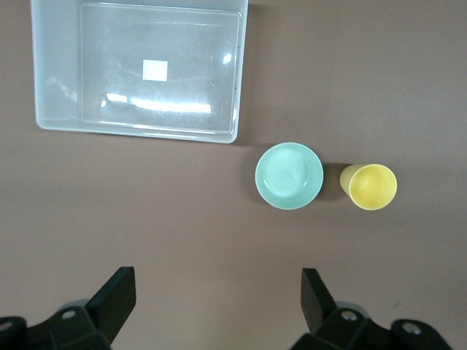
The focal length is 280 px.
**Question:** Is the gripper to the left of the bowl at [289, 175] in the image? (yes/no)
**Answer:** yes

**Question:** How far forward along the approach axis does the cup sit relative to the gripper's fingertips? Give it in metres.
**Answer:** 0.348

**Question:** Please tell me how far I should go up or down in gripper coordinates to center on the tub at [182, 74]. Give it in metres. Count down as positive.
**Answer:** -0.222

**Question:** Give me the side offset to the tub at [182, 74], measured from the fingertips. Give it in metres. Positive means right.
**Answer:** -0.089

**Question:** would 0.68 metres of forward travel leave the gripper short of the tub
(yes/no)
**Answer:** no

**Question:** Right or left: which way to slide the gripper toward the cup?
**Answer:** right

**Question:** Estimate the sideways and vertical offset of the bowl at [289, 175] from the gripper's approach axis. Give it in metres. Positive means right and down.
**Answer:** (0.112, -0.034)

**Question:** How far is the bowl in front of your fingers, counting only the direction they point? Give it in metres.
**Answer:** 0.383

